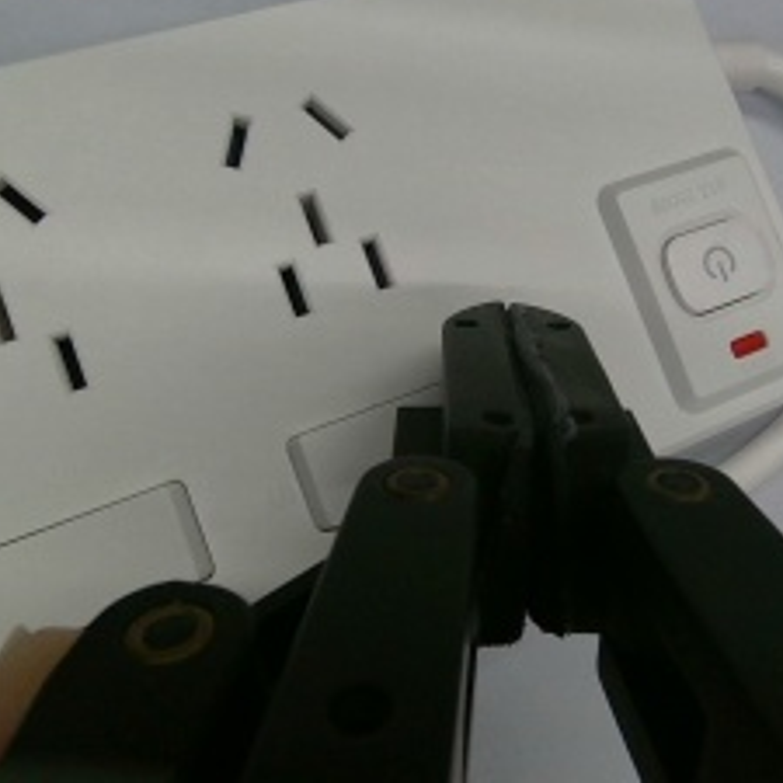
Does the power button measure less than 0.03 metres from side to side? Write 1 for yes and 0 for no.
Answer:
1
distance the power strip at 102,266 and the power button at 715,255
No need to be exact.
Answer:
0.09 metres
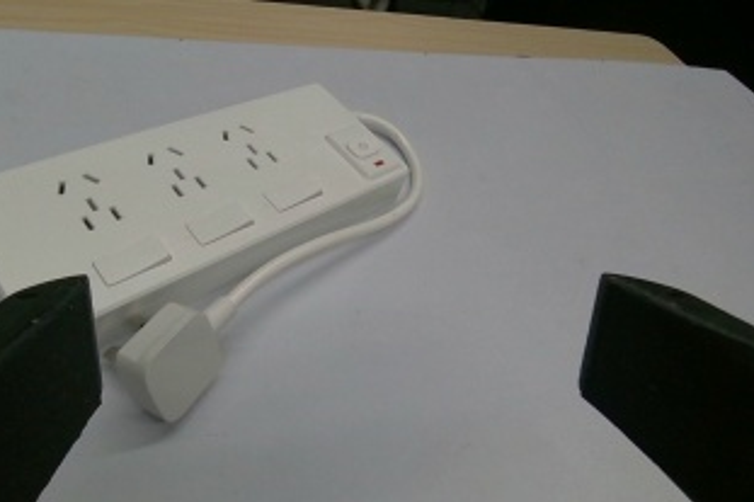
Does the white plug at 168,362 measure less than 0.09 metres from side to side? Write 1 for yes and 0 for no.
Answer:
1
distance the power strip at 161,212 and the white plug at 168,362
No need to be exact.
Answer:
0.08 metres
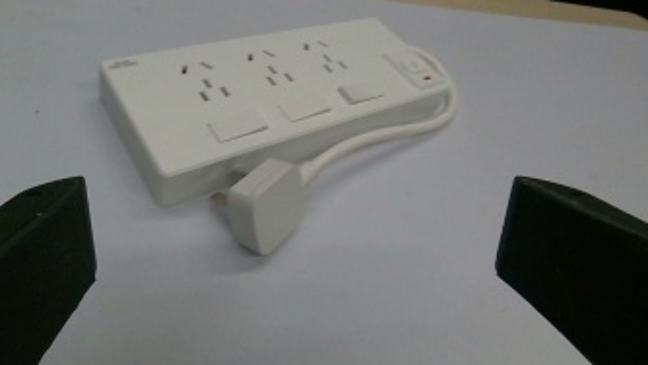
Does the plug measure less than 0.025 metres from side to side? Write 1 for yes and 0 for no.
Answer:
0
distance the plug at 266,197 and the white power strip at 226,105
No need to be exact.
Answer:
0.07 metres
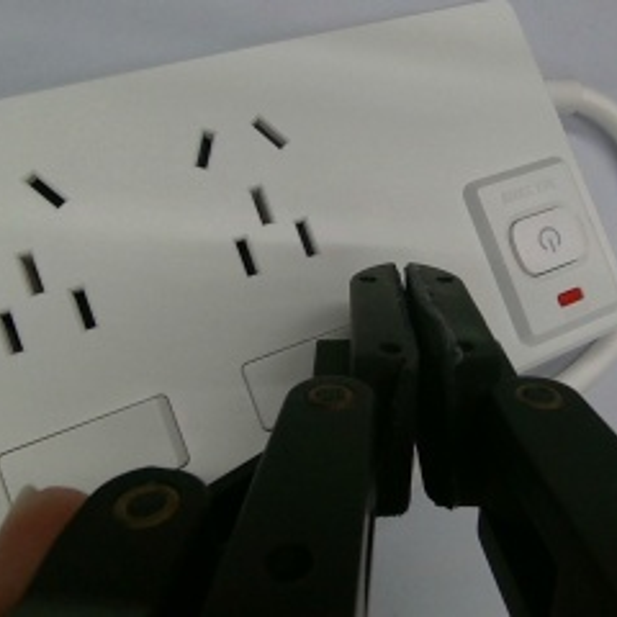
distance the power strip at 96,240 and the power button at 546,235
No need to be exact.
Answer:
0.09 metres
